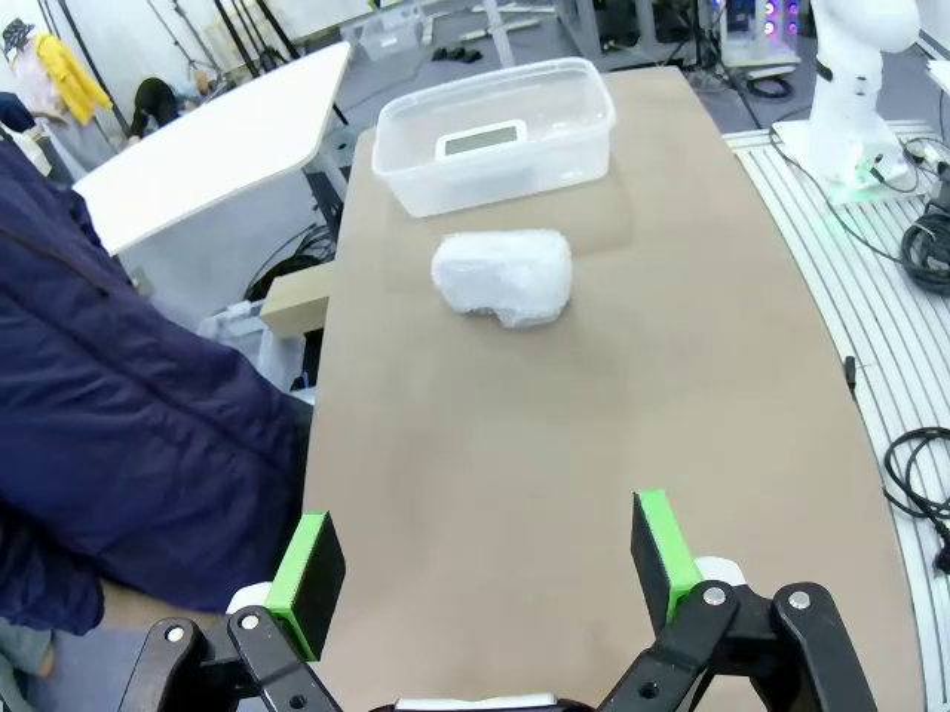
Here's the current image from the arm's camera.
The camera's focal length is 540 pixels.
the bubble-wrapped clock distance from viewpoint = 561 mm
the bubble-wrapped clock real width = 104 mm
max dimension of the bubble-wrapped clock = 155 mm
